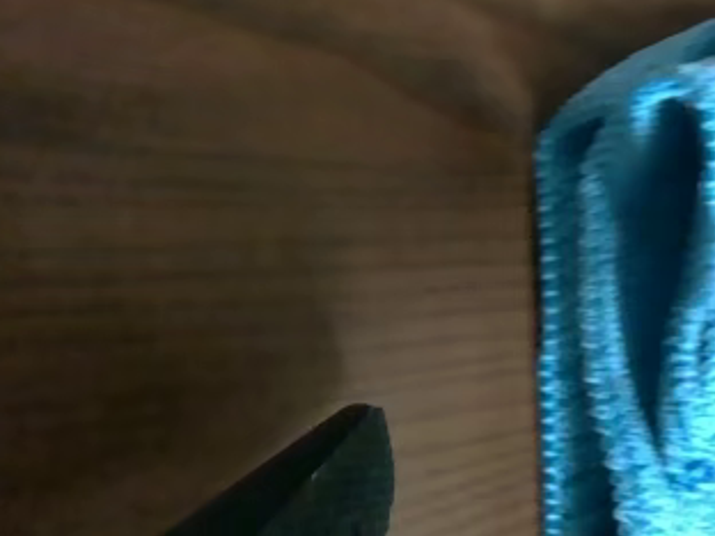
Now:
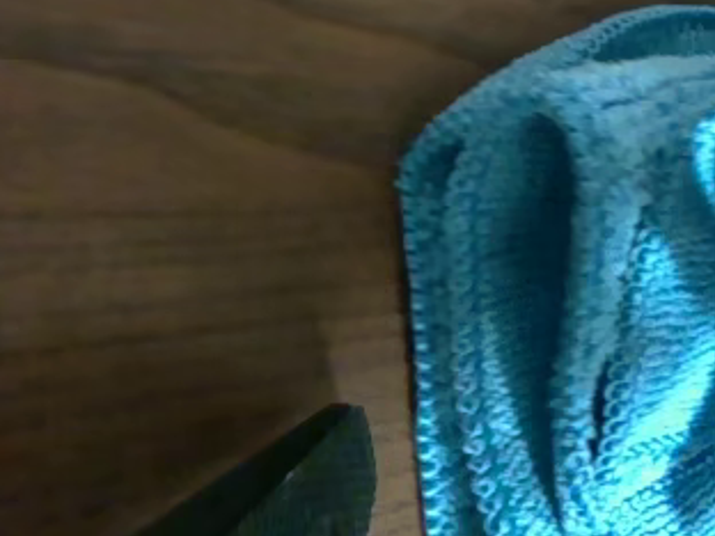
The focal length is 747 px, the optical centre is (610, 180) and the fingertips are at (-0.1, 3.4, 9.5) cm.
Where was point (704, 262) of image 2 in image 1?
out of view
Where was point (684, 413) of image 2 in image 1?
out of view
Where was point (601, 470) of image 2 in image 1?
[701, 403]
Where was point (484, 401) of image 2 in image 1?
[603, 340]
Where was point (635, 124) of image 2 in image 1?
out of view
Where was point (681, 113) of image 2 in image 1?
out of view
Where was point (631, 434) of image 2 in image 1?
out of view
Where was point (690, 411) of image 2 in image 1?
out of view
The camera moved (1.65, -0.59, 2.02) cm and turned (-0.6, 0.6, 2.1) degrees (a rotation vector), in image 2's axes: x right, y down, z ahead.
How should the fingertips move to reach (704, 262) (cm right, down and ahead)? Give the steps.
Same point in image 1: out of view, so can't triangulate
Depth ≈ 10.6 cm
Right of the camera = (x − centre x) × depth / focal length = (704 − 610) × 10.6 / 747 = 1.3 cm
Down from the camera = (y − centre y) × depth / focal length = (262 − 180) × 10.6 / 747 = 1.2 cm
From the fingertips = (right, down, depth) − fingertips = (1.3, 1.2, 10.6) − (-0.1, 3.4, 9.5) = (1.4, -2.2, 1.1) cm
Between the fingers? no
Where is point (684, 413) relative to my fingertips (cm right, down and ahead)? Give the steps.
Same point in image 1: out of view, so can't triangulate
Depth ≈ 11.1 cm
Right of the camera = (x − centre x) × depth / focal length = (684 − 610) × 11.1 / 747 = 1.1 cm
Down from the camera = (y − centre y) × depth / focal length = (413 − 180) × 11.1 / 747 = 3.5 cm
From the fingertips = (right, down, depth) − fingertips = (1.1, 3.5, 11.1) − (-0.1, 3.4, 9.5) = (1.2, 0.1, 1.6) cm
Between the fingers? maybe
